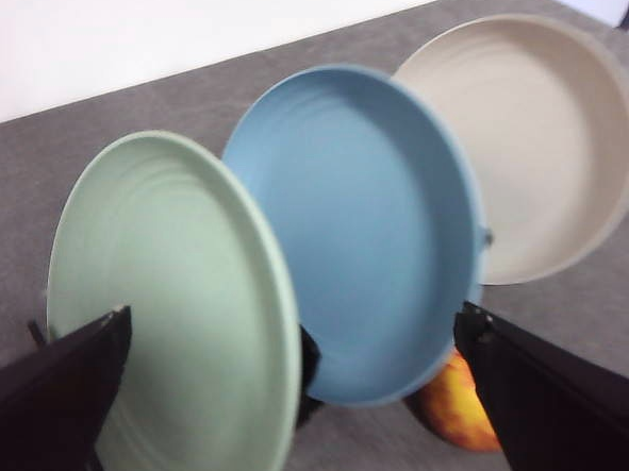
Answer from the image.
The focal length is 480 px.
In this image, the green plate at pixel (166, 306) sits on the gripper's left.
Straight-line range from the fingertips to the apple at pixel (458, 408): 20.1 centimeters.
The depth at the green plate at pixel (166, 306) is 25.4 centimeters.
